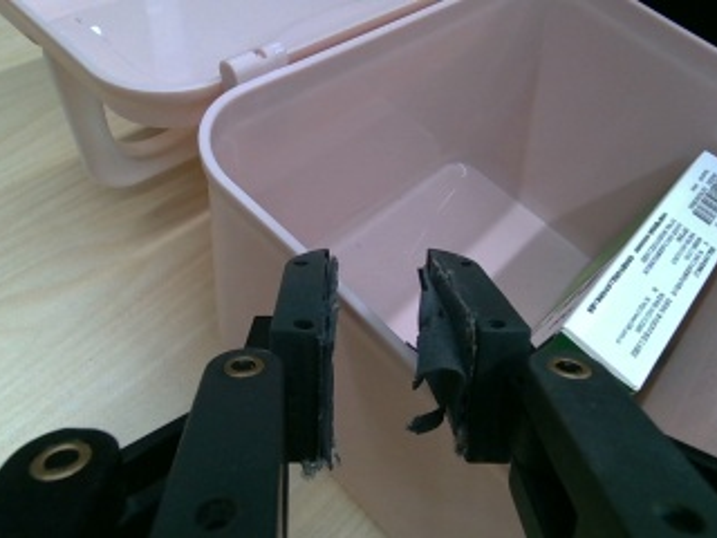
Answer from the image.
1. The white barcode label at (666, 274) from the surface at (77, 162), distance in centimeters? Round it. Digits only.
29
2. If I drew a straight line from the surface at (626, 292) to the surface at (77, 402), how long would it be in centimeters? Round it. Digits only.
22
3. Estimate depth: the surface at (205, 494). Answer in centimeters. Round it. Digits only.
5
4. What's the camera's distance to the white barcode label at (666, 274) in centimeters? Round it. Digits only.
18
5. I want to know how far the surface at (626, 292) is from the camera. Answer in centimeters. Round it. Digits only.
17
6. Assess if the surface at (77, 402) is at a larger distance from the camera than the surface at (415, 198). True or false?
false
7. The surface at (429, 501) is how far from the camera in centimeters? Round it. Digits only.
13
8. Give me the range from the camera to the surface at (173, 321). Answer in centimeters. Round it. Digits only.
23
